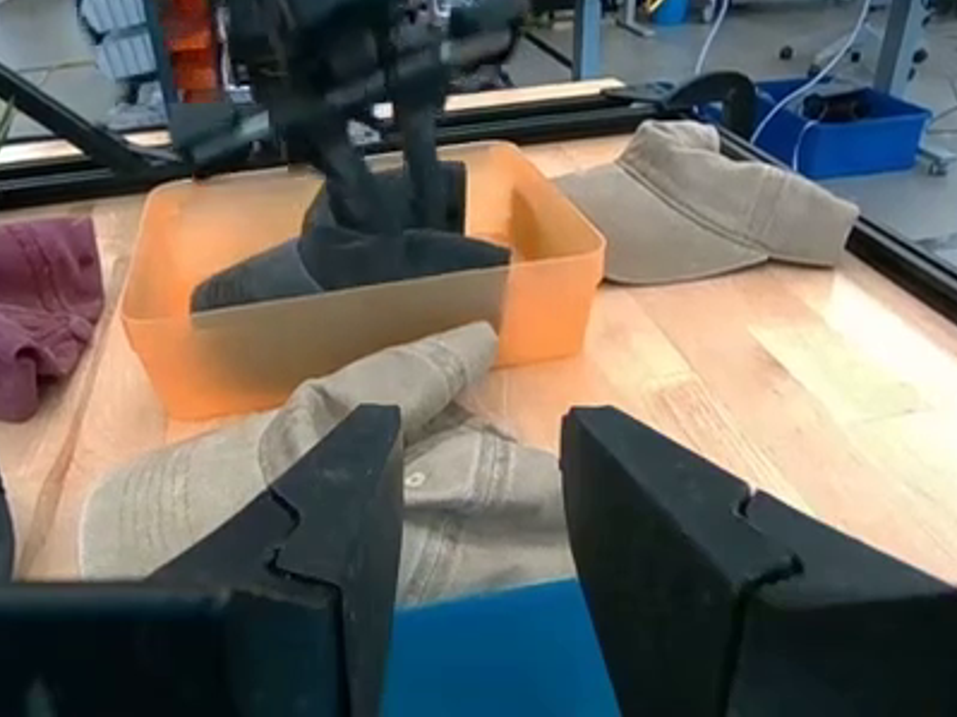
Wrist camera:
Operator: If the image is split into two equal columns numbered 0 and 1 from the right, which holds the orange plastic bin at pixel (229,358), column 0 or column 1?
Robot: column 1
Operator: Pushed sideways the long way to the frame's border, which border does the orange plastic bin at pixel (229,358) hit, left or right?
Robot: right
